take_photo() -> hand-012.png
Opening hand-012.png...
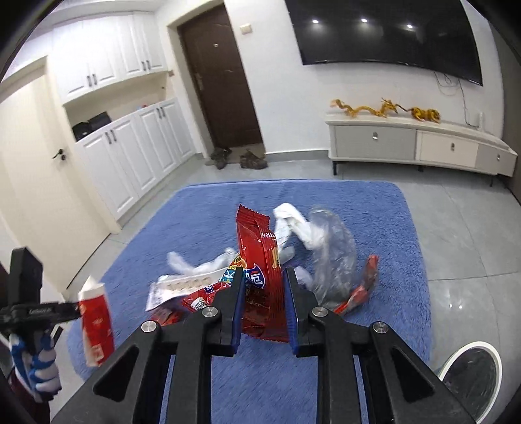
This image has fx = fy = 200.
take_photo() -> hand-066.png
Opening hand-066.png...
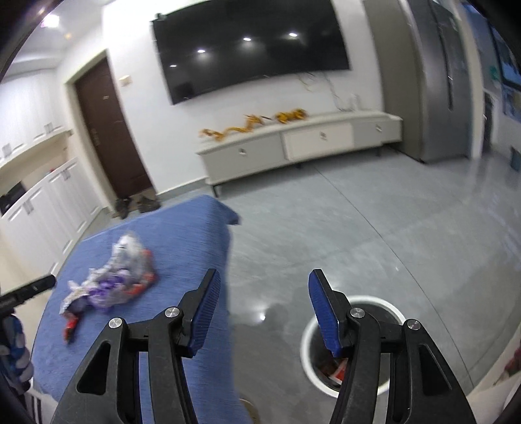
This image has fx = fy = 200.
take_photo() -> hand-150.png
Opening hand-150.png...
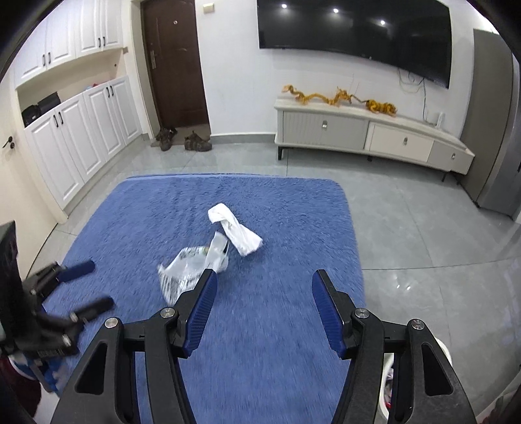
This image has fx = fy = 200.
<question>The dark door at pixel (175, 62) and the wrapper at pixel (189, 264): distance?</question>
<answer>~2.489 m</answer>
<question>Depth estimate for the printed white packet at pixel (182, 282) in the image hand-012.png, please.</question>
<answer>~0.242 m</answer>
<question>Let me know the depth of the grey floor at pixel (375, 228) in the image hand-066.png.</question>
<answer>~0.919 m</answer>
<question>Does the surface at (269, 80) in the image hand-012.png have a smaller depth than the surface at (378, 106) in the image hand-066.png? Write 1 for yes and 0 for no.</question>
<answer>1</answer>
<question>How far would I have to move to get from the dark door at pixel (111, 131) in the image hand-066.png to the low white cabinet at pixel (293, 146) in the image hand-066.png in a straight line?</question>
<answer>~2.287 m</answer>
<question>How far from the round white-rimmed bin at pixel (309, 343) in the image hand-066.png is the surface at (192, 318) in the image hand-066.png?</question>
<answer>~0.391 m</answer>
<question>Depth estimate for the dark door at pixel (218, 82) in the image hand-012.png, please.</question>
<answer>~1.989 m</answer>
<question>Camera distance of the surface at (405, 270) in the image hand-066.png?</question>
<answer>~0.677 m</answer>
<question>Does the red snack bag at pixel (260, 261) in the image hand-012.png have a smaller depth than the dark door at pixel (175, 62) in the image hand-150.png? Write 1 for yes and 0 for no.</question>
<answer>1</answer>
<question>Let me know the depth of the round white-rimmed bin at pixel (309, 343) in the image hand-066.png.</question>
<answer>~0.370 m</answer>
